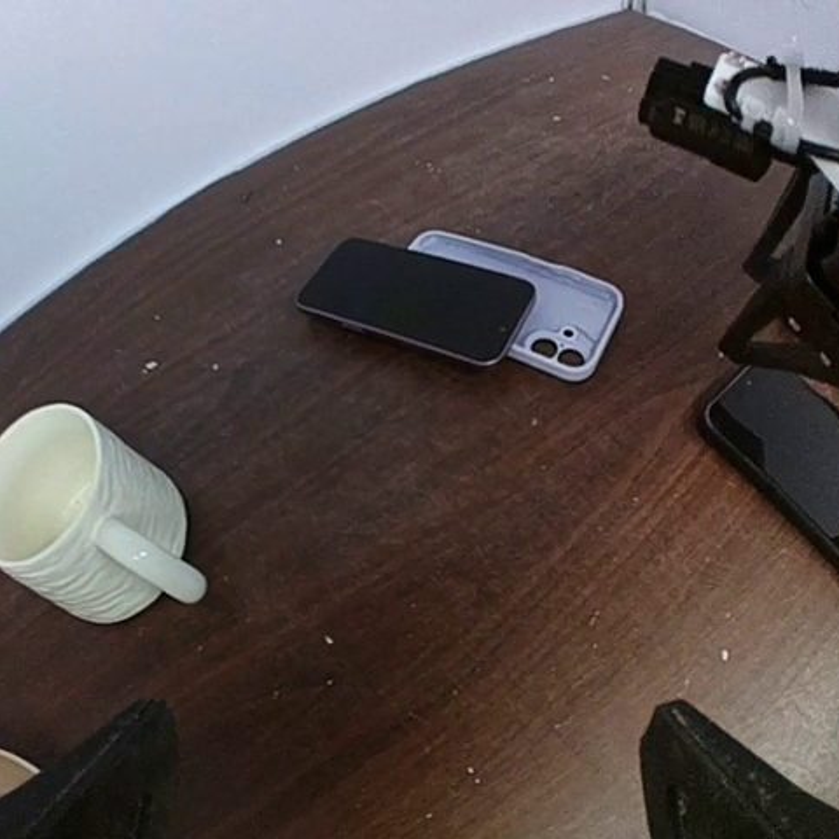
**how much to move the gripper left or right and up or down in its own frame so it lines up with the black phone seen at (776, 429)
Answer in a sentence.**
It's 8.1 inches right and 1.0 inches down.

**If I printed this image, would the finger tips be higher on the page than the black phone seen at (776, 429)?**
No.

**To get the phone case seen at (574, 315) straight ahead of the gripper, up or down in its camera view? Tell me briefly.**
Up in the wrist-cam view.

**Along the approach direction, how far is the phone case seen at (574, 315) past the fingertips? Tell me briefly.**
Around 11.4 inches forward.

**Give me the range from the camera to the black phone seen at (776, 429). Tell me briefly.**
Roughly 11.2 inches.

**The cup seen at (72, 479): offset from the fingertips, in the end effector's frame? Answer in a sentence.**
It's 7.8 inches left, 2.5 inches down and 8.1 inches forward in the gripper's frame.

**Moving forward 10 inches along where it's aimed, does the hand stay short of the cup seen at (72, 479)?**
no

